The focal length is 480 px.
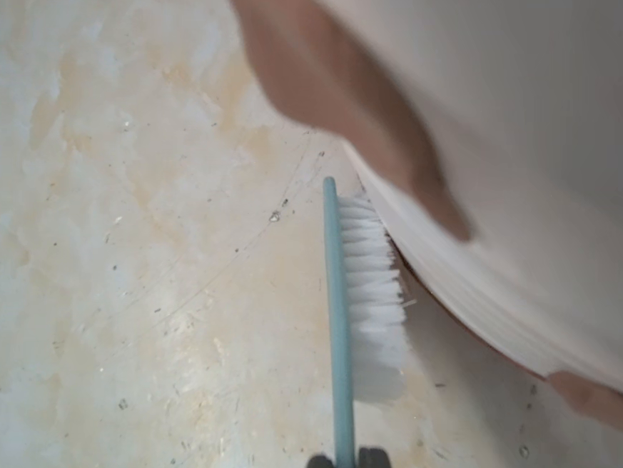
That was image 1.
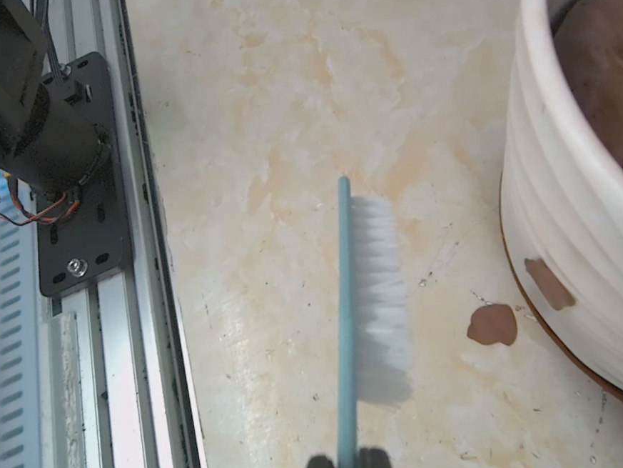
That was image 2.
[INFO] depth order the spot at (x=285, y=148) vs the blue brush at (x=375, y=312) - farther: the spot at (x=285, y=148)
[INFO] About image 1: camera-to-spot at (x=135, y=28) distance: 23.1 cm
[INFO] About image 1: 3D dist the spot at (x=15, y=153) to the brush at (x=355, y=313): 20.1 cm
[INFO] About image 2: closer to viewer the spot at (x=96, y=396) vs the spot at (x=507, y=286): the spot at (x=507, y=286)
